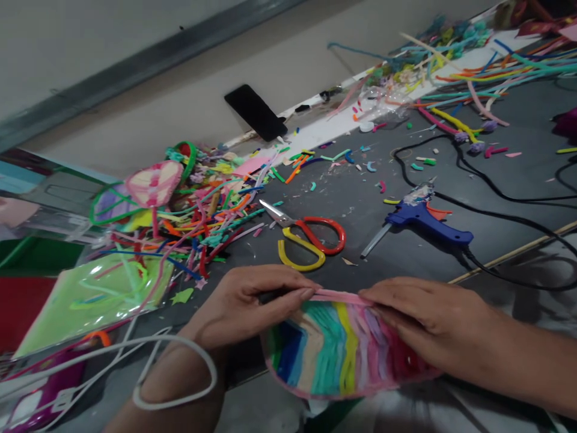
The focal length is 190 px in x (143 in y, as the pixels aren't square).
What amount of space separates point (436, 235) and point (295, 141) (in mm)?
469

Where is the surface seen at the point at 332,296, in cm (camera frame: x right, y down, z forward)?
(4.3, 10.3, 18.1)

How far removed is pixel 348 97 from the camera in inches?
19.35

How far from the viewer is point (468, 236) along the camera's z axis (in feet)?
0.597

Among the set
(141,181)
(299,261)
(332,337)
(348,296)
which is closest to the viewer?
(348,296)

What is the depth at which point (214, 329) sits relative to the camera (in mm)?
176

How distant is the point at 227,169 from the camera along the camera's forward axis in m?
0.545

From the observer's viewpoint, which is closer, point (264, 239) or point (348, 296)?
point (348, 296)

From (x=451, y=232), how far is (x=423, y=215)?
45mm

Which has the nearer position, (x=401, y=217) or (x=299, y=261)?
(x=401, y=217)

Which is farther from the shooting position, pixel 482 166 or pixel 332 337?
pixel 482 166

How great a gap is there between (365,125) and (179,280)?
0.576 meters

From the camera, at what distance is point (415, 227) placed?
235 mm

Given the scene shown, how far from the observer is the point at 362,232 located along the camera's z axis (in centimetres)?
27.6

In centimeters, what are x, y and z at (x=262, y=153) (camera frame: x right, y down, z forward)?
(-6.4, -22.9, 55.5)

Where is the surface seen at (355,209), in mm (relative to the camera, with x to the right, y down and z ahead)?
(114, -16, 307)

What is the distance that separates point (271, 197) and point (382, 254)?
0.279 m

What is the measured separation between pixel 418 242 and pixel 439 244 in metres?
0.025

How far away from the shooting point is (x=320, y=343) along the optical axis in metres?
0.214

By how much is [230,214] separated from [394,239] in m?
0.316

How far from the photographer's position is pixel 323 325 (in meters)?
0.205

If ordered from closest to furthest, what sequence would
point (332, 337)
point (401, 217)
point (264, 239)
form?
1. point (332, 337)
2. point (401, 217)
3. point (264, 239)

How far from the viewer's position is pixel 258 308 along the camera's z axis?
175 millimetres
